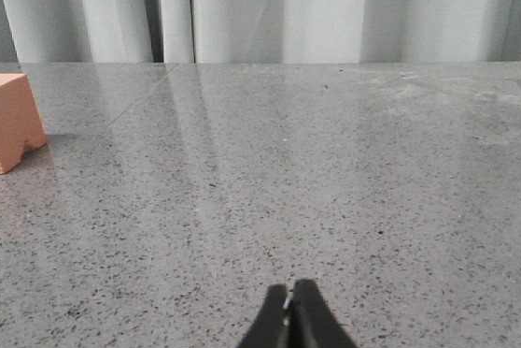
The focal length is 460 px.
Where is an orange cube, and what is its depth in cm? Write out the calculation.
Position in the image: (14, 120)
Opposite edges: (21, 73), (21, 161)
Span in pixels = 161 - 73 = 88 px
Real span ≈ 6.9 cm
Distance = focal length * real span / span in pixels = 460 * 6.9 / 88 = 36.1 cm
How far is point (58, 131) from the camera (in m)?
0.426
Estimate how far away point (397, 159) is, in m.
0.363
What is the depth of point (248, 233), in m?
0.275
